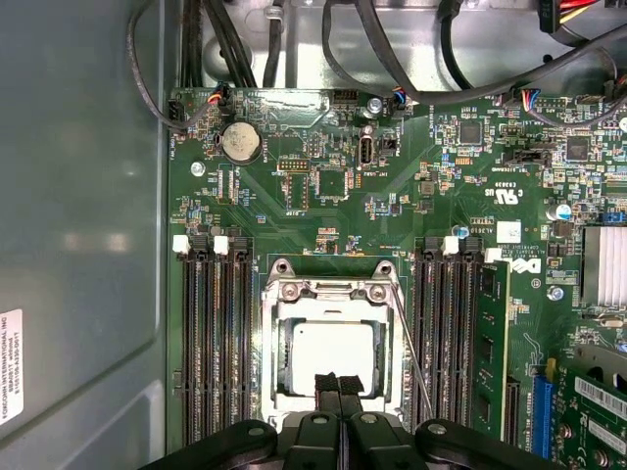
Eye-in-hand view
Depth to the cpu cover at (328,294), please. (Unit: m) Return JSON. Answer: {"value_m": 0.204}
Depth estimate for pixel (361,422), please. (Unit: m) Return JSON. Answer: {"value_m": 0.110}
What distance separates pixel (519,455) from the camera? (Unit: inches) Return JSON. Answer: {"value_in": 3.6}
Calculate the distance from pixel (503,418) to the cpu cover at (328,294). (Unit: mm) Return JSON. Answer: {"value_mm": 100}
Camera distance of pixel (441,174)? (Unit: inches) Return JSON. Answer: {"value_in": 8.2}
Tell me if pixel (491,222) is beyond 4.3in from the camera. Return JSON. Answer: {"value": true}
